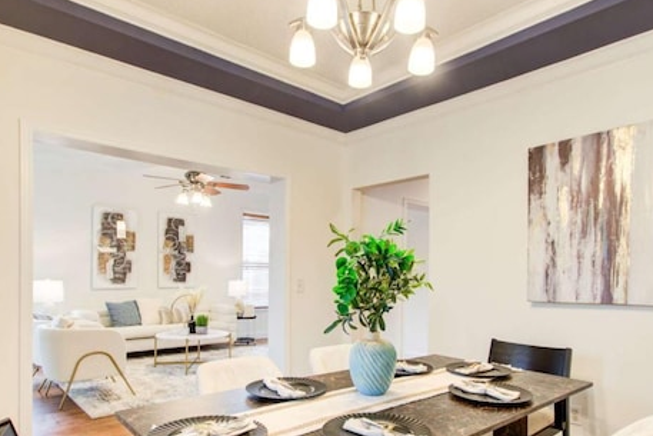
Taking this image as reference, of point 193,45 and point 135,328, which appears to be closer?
point 193,45

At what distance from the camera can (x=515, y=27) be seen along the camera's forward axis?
2721 mm

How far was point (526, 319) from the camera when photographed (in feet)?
9.68

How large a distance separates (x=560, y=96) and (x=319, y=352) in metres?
2.19

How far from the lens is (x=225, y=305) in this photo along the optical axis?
7295mm

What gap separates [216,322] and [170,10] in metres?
5.22

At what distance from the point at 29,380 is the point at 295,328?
77.0 inches

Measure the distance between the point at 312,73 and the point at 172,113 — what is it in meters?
1.07

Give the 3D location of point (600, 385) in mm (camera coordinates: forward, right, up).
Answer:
(2571, 1594, -971)

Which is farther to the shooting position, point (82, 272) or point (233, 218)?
point (233, 218)

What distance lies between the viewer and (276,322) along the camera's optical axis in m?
4.09

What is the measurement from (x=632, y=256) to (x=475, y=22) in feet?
5.38

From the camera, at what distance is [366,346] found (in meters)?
1.84

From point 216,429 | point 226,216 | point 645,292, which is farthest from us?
point 226,216

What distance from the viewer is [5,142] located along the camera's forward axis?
274cm

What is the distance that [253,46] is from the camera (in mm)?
3219

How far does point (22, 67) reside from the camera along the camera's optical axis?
2.81 m

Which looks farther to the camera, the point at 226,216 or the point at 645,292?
the point at 226,216

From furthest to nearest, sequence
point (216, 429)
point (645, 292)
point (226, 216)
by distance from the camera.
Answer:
1. point (226, 216)
2. point (645, 292)
3. point (216, 429)

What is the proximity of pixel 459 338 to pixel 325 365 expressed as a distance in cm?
127

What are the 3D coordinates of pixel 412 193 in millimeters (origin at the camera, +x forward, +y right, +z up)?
(4934, 925, 254)

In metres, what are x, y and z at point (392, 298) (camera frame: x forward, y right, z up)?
(1.82, 0.26, -0.32)

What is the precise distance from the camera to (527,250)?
2.95m
